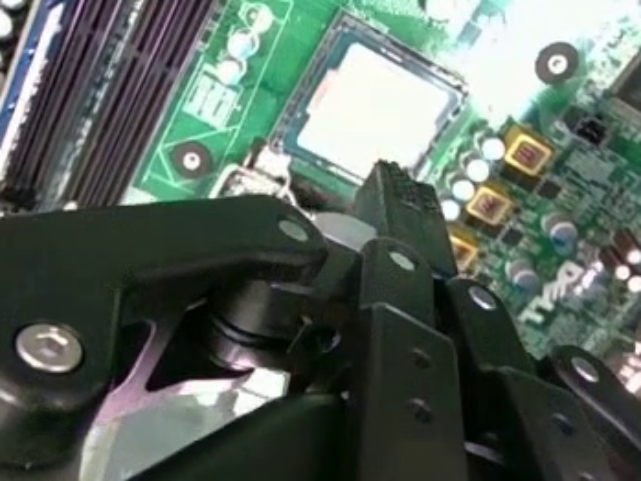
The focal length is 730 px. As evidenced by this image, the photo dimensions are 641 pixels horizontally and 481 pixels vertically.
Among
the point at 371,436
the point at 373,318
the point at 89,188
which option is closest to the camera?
the point at 371,436

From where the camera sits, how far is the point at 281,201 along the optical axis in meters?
0.121

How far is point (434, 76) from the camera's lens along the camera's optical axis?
197 mm

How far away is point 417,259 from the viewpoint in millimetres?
127

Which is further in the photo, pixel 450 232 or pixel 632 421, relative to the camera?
pixel 450 232

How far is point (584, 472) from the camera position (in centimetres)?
8.5

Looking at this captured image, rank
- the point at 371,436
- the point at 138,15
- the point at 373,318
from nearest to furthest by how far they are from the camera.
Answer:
1. the point at 371,436
2. the point at 373,318
3. the point at 138,15

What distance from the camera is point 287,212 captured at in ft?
0.391

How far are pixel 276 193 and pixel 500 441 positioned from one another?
0.130m

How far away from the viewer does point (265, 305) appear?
11.0 cm

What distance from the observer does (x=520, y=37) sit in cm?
19.5

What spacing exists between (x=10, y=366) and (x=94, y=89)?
14.5 cm

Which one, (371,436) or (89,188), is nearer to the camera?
(371,436)

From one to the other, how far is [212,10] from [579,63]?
0.328 ft

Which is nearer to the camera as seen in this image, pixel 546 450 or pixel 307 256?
pixel 546 450

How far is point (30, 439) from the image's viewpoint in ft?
0.227

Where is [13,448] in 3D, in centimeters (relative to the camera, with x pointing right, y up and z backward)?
(-2.9, -2.0, -7.0)

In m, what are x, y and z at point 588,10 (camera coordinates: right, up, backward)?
(0.071, 0.061, -0.191)

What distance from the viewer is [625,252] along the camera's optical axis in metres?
0.220

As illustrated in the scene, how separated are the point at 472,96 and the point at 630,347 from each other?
0.109m

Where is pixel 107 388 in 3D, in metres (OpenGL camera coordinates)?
(-0.021, -0.015, -0.073)

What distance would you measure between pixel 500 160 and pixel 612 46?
0.140 ft
